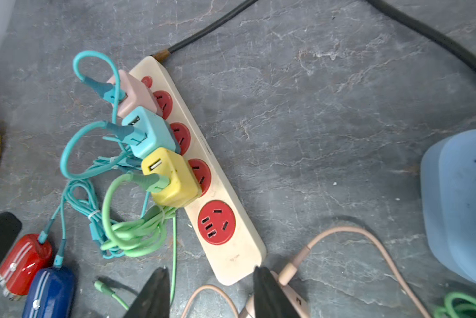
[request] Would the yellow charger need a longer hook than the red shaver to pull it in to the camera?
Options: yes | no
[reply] no
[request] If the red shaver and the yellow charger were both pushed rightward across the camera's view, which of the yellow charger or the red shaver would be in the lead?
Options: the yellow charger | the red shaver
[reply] the yellow charger
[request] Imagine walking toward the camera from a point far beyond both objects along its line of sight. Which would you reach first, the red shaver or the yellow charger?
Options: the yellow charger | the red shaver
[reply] the red shaver
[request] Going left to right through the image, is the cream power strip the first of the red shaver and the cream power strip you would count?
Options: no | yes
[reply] no
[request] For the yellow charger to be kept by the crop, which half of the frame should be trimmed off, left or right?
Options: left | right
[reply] right
